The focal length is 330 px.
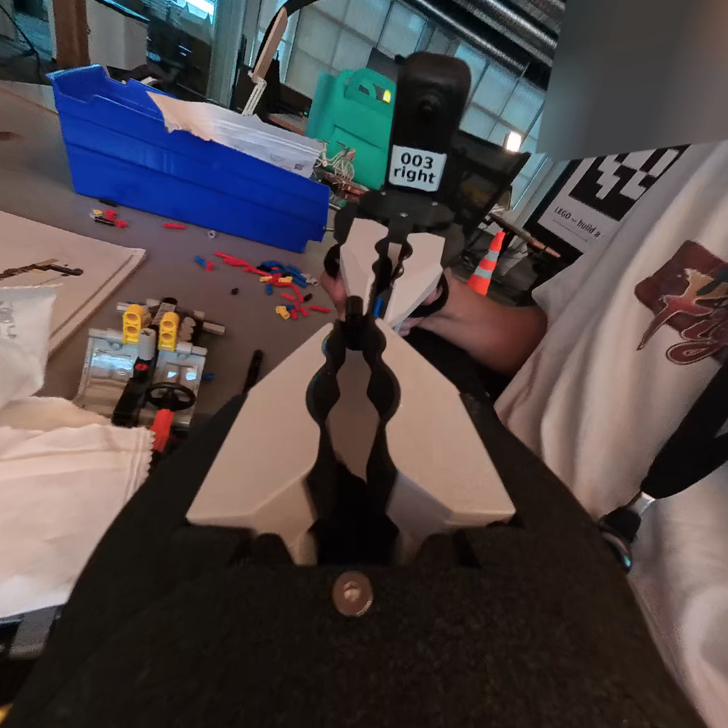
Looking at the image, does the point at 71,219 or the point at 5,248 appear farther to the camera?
the point at 71,219

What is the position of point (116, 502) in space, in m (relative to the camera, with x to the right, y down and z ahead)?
(-0.088, 0.049, 0.114)

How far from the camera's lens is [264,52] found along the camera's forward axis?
1.12 metres

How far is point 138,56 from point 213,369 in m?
5.81

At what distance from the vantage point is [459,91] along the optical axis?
0.20 meters

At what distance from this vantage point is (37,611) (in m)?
0.10

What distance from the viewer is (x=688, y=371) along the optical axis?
0.766 ft

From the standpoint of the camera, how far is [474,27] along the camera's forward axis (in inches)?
197.37

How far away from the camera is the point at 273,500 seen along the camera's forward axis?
66mm

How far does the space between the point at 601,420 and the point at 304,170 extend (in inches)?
17.72

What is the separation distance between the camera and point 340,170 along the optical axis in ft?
3.79

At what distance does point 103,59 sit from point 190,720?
18.599 ft

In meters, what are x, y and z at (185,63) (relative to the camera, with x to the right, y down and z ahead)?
(-2.676, -4.475, 4.831)

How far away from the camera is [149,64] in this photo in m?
0.61

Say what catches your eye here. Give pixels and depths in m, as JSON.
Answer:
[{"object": "grey table", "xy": [221, 271], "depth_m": 0.354}]

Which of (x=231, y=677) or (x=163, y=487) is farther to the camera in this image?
(x=163, y=487)

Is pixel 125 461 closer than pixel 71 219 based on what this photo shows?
Yes
